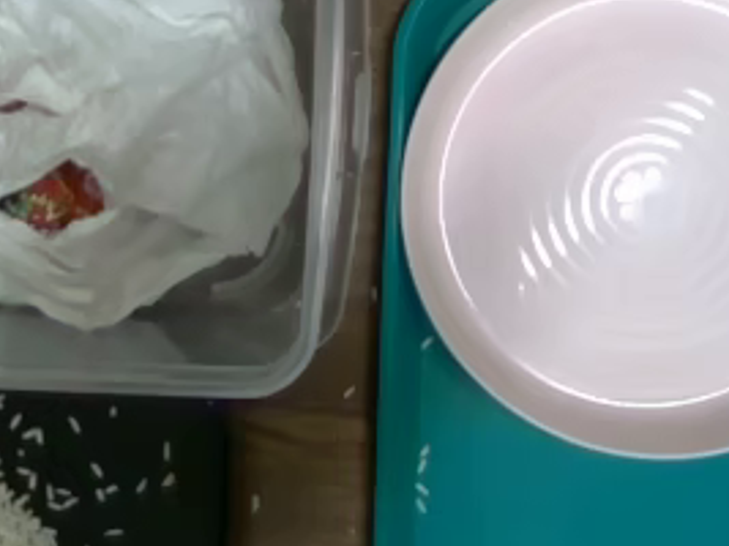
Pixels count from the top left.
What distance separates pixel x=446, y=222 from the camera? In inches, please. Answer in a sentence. Looking through the camera, pixel x=446, y=222 is about 13.1 in away.
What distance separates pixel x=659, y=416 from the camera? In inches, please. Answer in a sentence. Looking through the camera, pixel x=659, y=416 is about 13.2 in away.
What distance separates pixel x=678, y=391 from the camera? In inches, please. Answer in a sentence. Looking through the camera, pixel x=678, y=391 is about 13.3 in away.
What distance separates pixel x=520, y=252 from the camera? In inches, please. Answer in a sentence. Looking through the camera, pixel x=520, y=252 is about 13.3 in away.
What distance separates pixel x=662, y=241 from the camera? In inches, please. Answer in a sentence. Looking through the camera, pixel x=662, y=241 is about 13.2 in away.
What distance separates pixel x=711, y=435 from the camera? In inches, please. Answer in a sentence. Looking through the camera, pixel x=711, y=435 is about 12.9 in away.
